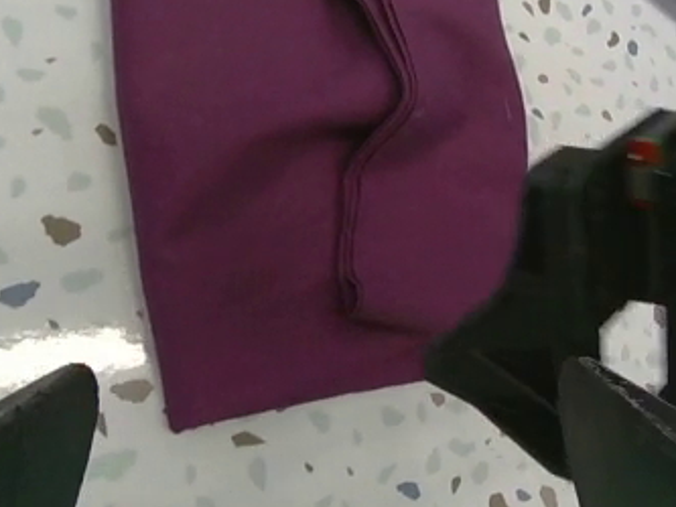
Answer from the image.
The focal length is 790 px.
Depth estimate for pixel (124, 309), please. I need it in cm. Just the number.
40.8
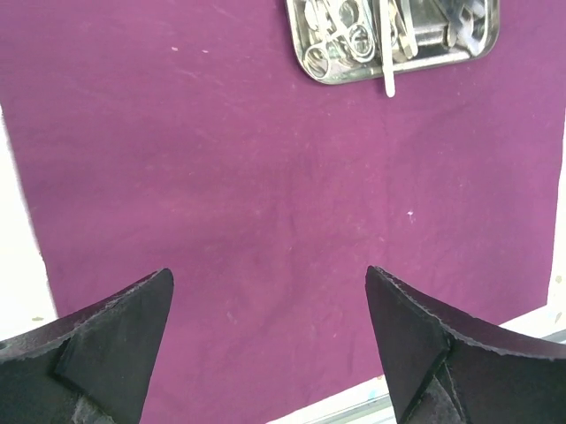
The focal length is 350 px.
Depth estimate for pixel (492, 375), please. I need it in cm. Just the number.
6.1
